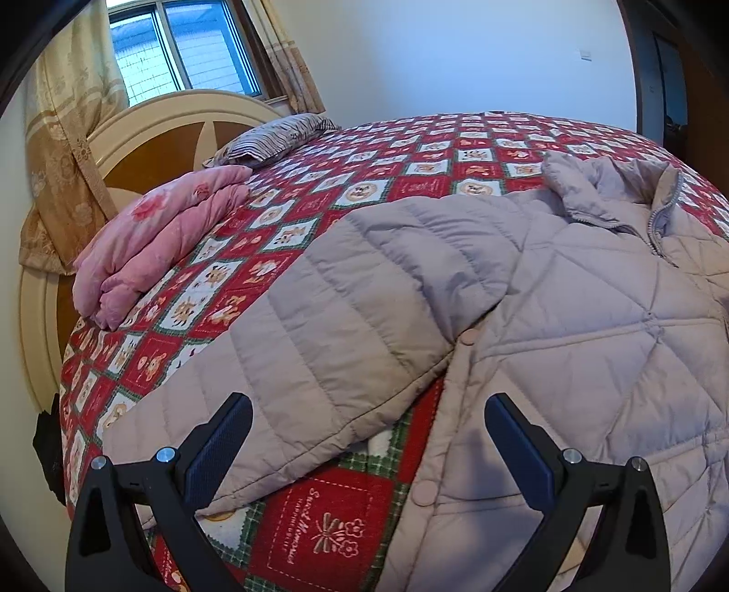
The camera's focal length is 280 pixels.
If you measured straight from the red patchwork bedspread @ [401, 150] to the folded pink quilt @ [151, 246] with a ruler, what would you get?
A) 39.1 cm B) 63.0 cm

B

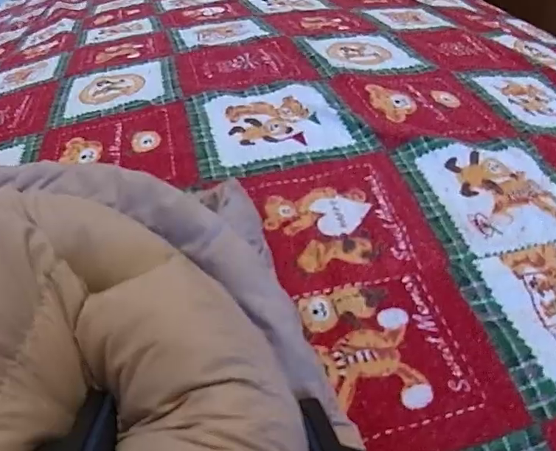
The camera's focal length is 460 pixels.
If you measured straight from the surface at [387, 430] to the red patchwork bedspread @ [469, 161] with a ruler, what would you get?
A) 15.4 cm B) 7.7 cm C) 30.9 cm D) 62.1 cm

A

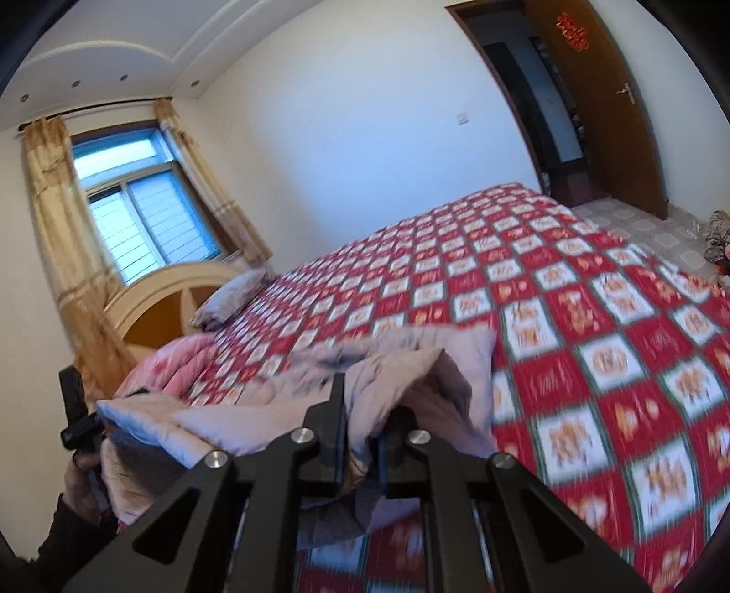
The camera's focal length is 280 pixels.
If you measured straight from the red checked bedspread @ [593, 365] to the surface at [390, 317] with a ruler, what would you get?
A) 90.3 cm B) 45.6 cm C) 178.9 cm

B

